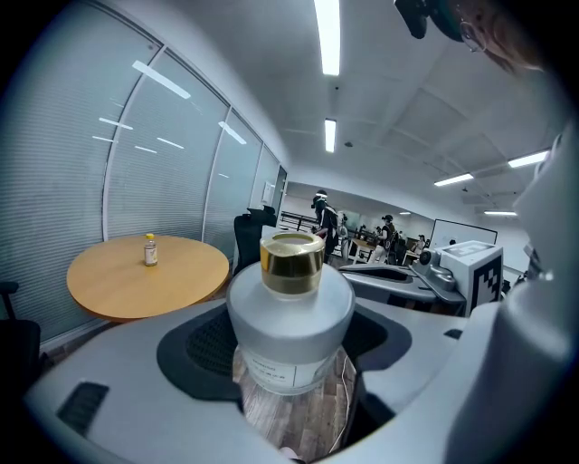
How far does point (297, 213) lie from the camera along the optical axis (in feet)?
16.426

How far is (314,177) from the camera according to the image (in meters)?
4.026

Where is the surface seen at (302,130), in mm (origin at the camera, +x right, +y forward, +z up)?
(293, 2659, 2283)

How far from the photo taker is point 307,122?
9.394 feet

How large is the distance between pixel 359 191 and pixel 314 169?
153.9cm

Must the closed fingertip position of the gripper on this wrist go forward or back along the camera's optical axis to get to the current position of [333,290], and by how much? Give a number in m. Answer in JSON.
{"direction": "back", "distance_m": 0.051}

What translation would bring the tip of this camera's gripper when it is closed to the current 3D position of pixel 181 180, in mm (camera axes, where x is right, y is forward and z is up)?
(-1100, 1010, 573)

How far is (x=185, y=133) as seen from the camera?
960mm

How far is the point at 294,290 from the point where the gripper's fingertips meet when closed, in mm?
66

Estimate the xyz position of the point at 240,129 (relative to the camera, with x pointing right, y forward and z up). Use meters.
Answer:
(-0.722, 1.656, 1.509)

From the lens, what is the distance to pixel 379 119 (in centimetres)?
203.5

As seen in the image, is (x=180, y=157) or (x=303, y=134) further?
(x=303, y=134)

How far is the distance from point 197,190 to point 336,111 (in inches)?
120.29

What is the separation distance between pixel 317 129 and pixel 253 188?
236.6 cm

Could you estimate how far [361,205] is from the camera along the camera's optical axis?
175.78 inches

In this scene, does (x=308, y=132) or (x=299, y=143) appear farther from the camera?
(x=299, y=143)

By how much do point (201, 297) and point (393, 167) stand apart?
16.202 feet

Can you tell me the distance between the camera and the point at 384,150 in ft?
9.632

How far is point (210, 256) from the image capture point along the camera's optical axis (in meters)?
0.893

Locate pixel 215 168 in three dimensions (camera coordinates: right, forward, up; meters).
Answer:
(-0.931, 1.510, 0.810)

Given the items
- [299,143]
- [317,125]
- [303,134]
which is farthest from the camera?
[299,143]

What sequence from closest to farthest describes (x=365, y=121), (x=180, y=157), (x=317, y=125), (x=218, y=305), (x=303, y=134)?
(x=218, y=305) < (x=180, y=157) < (x=365, y=121) < (x=317, y=125) < (x=303, y=134)

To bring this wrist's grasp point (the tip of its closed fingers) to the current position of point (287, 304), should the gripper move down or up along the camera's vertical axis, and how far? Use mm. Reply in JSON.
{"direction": "up", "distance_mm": 23}

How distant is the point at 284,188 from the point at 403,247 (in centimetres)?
414.0

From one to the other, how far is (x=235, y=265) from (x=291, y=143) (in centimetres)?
364.4

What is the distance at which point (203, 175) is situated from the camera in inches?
53.78

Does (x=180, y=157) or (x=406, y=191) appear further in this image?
(x=406, y=191)
